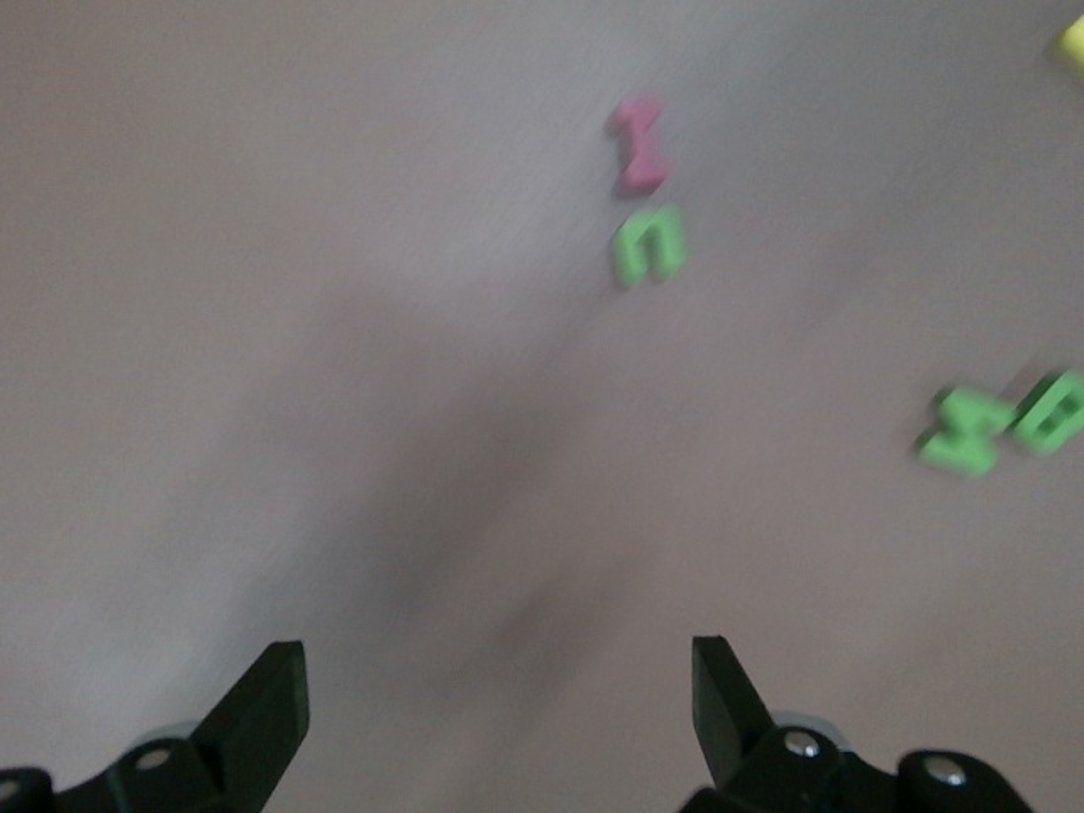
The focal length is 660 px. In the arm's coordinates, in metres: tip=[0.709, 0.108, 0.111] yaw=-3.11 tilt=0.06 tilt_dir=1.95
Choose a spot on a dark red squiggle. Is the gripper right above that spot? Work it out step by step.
Dark red squiggle: pixel (639, 144)
Going straight down, the gripper lands at: (512, 505)
Error right in the picture ≈ 0.052 m
Error up in the picture ≈ 0.143 m
Picture right, in the arm's axes = (cos(yaw), sin(yaw)) = (cos(-3.11), sin(-3.11)) = (-1.000, -0.032)
Picture up, in the arm's axes = (-sin(yaw), cos(yaw)) = (0.032, -1.000)
Move = error right × picture right + error up × picture up = 0.052 × (-1.000, -0.032) + 0.143 × (0.032, -1.000) = (-0.047, -0.145) m
New position = tip + move = (0.709, 0.108) + (-0.047, -0.145) = (0.662, -0.037) m
Distance to move = √((-0.047)² + (-0.145)²) = 0.152 m
Lined up (within 0.02 m)? 0.152 ≥ 0.02, so no
